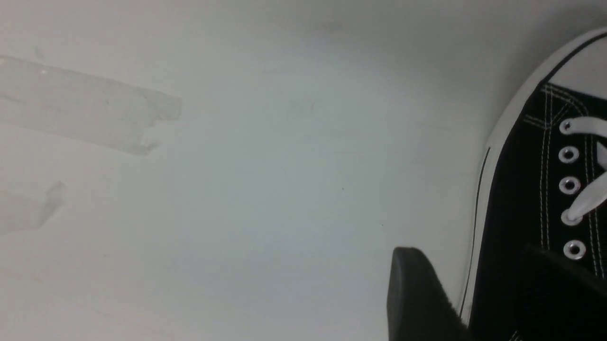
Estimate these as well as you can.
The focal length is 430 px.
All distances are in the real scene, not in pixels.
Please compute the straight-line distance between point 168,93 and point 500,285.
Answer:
They're about 24.7cm apart.
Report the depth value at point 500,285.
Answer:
About 23.2cm.
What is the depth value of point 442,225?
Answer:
30.0cm or so.
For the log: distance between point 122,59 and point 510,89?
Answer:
About 27.9cm.
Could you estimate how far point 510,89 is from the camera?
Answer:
Close to 30.7cm.
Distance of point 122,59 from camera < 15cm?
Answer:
No.
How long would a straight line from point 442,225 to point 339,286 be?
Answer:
That's roughly 8.4cm.
